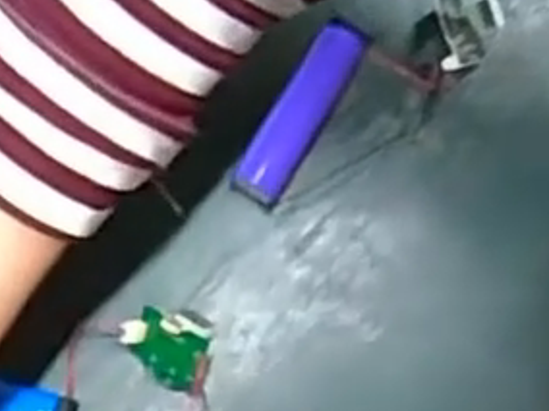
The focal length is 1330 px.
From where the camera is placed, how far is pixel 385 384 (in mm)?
456

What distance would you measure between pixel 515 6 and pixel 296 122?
8.8 cm

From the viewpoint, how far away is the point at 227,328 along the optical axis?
1.482ft

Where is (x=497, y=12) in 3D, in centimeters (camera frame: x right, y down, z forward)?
(7.9, -6.9, 46.9)

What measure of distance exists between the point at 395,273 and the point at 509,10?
10.1cm

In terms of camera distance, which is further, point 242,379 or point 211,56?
point 242,379

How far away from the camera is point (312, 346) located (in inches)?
17.93

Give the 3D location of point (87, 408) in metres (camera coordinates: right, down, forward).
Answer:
(-0.063, 0.068, 0.447)

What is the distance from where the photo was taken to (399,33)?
47.2cm

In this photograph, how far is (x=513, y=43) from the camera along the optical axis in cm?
47.2

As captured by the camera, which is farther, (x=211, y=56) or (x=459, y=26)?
(x=459, y=26)

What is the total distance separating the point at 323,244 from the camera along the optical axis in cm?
46.3

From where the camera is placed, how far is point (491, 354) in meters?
0.46

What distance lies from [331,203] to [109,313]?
0.282ft

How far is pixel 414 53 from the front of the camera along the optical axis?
478 millimetres

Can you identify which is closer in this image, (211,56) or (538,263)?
(211,56)

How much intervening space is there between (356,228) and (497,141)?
60 mm

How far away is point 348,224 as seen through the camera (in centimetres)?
46.5

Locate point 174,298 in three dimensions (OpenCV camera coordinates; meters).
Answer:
(-0.034, 0.031, 0.450)

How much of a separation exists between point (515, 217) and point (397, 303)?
5.3 cm

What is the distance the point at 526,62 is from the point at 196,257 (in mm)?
137
